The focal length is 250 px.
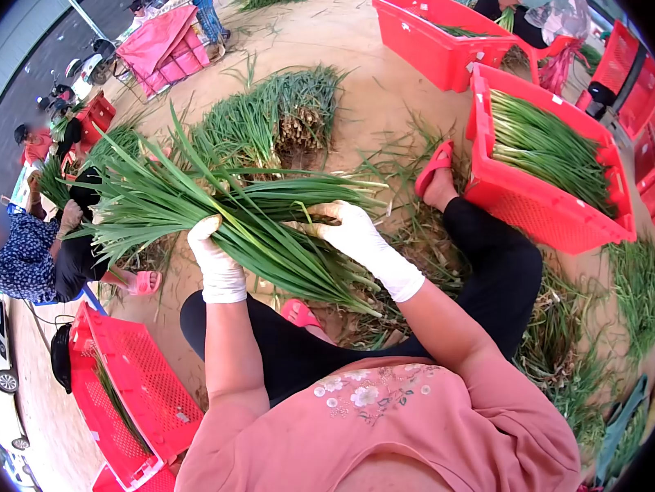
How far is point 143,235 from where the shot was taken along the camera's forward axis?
0.295 m

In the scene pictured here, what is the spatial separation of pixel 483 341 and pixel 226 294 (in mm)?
360

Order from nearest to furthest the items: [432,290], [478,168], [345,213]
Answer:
[432,290] → [345,213] → [478,168]

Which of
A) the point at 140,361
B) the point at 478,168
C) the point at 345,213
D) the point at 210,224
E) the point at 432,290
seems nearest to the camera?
the point at 210,224

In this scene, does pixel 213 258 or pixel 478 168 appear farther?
pixel 478 168

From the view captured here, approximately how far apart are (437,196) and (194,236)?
25.75 inches

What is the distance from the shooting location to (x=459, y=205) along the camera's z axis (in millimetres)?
630

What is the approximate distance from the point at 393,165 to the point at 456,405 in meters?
0.765

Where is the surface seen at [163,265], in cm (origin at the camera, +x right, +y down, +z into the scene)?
(-65.6, 8.0, 85.8)

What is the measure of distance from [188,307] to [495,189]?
2.439 ft

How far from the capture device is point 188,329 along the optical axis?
0.380 metres

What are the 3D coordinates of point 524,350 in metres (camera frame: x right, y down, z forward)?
(0.578, 0.301, 0.519)

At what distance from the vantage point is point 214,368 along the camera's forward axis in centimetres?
31.2

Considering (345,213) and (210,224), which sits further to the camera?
(345,213)

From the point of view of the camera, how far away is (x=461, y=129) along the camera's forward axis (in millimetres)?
800

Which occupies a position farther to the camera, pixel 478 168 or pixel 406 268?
pixel 478 168

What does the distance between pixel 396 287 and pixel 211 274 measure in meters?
0.254

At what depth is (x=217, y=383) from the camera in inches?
11.97

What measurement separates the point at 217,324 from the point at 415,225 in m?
0.609

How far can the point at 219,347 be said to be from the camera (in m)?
0.317

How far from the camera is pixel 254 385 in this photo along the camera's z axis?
326 millimetres

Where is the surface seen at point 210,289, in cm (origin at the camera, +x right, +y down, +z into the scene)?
(-16.4, 6.1, 32.5)

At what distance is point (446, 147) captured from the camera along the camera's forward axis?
696mm
